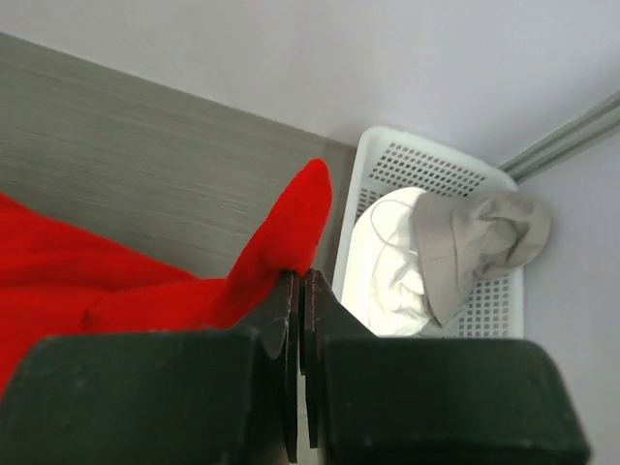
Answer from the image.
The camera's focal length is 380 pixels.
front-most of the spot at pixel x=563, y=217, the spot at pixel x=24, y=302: spot at pixel x=24, y=302
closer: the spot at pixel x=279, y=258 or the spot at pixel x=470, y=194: spot at pixel x=279, y=258
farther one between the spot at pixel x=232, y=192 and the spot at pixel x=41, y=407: spot at pixel x=232, y=192
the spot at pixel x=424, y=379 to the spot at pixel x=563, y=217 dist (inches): 22.8
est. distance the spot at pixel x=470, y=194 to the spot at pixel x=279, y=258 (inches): 22.1
